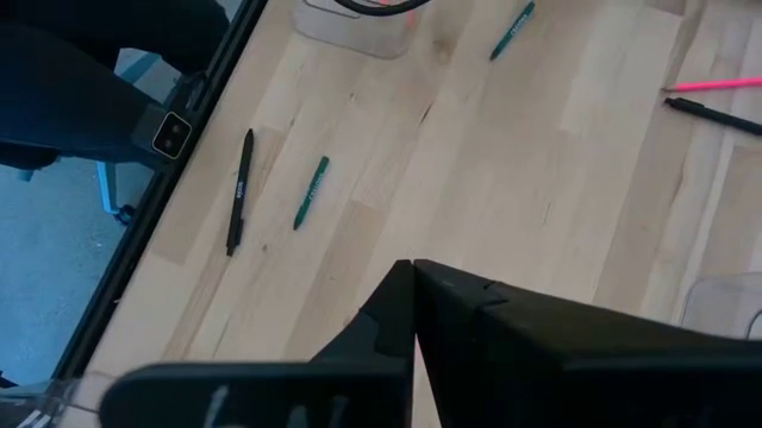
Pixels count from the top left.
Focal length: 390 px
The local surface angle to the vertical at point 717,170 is 90 deg.
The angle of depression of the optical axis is 81 deg.
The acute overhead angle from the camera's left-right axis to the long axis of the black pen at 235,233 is 84 deg.
